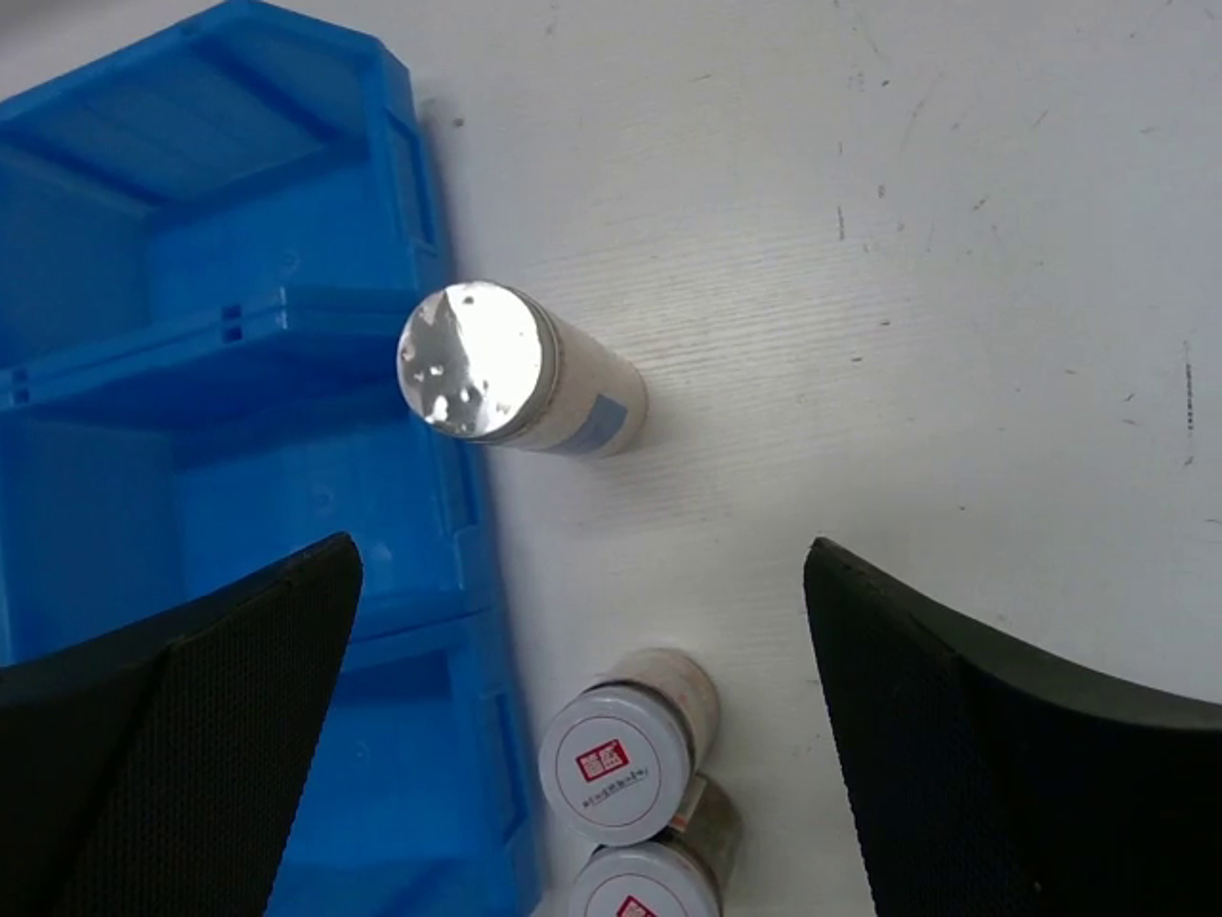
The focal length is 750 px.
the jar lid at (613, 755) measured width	0.060 meters.
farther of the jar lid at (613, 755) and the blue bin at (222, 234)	The blue bin.
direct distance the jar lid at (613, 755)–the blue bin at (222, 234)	0.407 meters.
